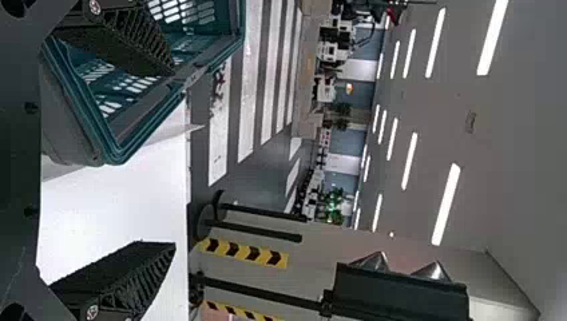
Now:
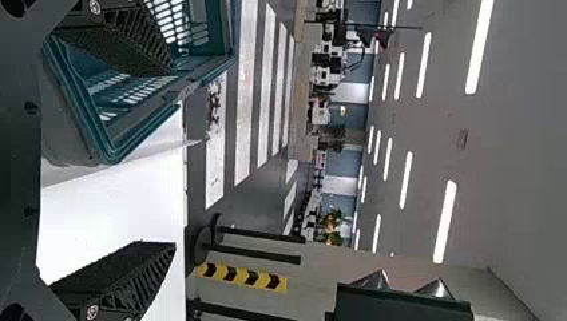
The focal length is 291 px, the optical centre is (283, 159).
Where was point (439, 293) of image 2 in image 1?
[436, 276]
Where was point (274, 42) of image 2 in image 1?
[282, 12]
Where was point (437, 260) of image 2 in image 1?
[436, 241]
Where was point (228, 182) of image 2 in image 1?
[230, 160]
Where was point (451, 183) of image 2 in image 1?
[455, 167]
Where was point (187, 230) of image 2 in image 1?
[190, 207]
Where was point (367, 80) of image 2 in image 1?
[375, 57]
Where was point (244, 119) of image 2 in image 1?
[248, 96]
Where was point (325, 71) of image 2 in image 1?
[333, 47]
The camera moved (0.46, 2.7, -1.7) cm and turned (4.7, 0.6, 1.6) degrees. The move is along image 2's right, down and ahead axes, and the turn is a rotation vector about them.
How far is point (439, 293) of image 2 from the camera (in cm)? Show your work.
Same point in image 1: (436, 276)
Lens distortion: small
With the camera's turn undone = (436, 276) rotated by (-4.7, -0.6, -1.6) degrees = (441, 299)
Parallax in y = 299 - 293 = 6 px, too small to triangulate
Depth by eye ≈ 168.4 cm
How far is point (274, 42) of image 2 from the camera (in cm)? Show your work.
Same point in image 1: (282, 12)
Lens distortion: small
With the camera's turn undone = (282, 12) rotated by (-4.7, -0.6, -1.6) degrees = (275, 41)
Parallax in x = 275 - 274 = 1 px, too small to triangulate
Depth by eye ≈ 440.7 cm
